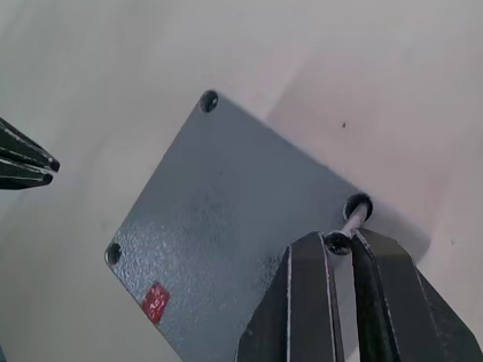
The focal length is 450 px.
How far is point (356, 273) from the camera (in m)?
0.083
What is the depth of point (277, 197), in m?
0.126
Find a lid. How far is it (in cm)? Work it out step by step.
Location: (231, 236)
Opposite edges: (155, 325), (286, 139)
Size in pixels = sqrt((286 - 155)^2 + (325 - 139)^2) = 228 px
Actual size ≈ 6.8 cm
Distance from the camera = focal length * actual size / size in pixels = 450 * 6.8 / 228 = 13.4 cm
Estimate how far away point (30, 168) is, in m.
0.152
